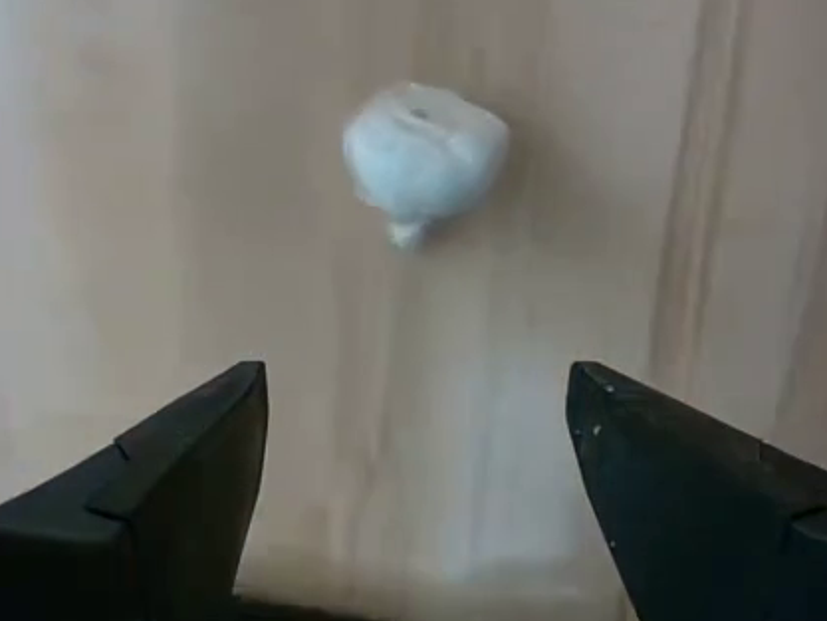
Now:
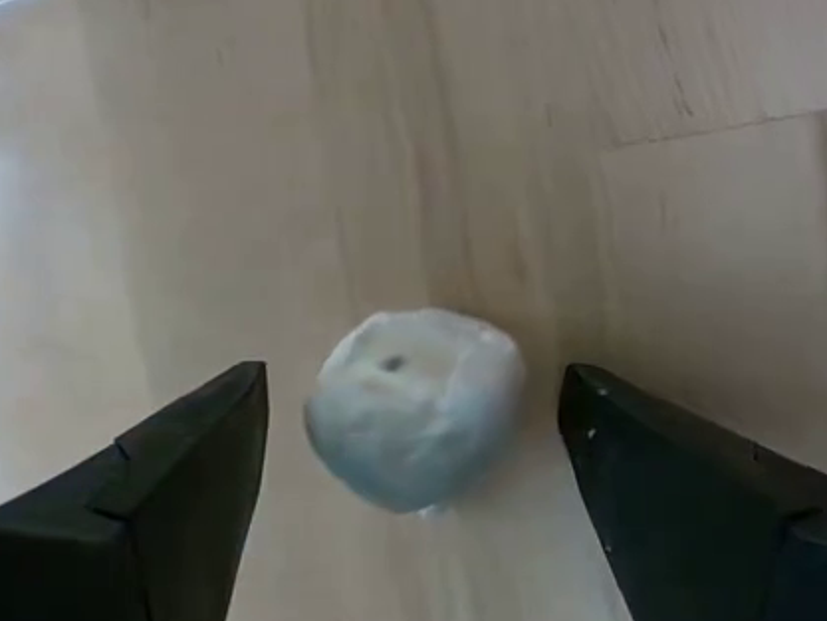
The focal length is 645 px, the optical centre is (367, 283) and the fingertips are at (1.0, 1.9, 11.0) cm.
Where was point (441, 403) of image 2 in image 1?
[452, 147]
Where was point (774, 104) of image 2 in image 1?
out of view
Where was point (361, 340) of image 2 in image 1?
[398, 94]
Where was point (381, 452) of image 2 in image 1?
[402, 168]
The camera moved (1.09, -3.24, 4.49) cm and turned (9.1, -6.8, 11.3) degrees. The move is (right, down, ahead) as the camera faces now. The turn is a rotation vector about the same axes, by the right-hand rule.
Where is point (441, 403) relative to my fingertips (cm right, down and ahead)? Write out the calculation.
In image 1: (452, 147)
Lens distortion: small
Without the rotation = (452, 147) rotated by (-9.1, 6.8, -11.3) degrees = (510, 228)
Parallax in y = 228 - 403 = -175 px
Pixels from centre = 228 - 283 = -55 px
Depth = (focal length * move down - pixels from centre * move ahead) / parallax = (645 * (-3.24) - (-55) * 4.49) / (-175) = (-2089.8 - (-246.95)) / (-175) = -1842.85 / (-175) = 10.5 cm
Right of the camera = (x - centre x) * depth / focal length = (441 - 367) * 10.5 / 645 = 1.2 cm
Down from the camera = (y - centre y) * depth / focal length = (403 - 283) * 10.5 / 645 = 2.0 cm
Offset = (right, down, depth) - fingertips = (1.2, 2.0, 10.5) - (1.0, 1.9, 11.0) = (0.2, 0.1, -0.5) cm
Between the fingers? yes
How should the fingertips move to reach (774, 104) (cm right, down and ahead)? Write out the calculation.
In image 1: out of view, so can't triangulate
Estimated depth: about 9.5 cm
Right of the camera = (x - centre x) * depth / focal length = (774 - 367) * 9.5 / 645 = 6.0 cm
Down from the camera = (y - centre y) * depth / focal length = (104 - 283) * 9.5 / 645 = -2.6 cm
Offset = (right, down, depth) - fingertips = (6.0, -2.6, 9.5) - (1.0, 1.9, 11.0) = (5.0, -4.5, -1.5) cm
Between the fingers? no
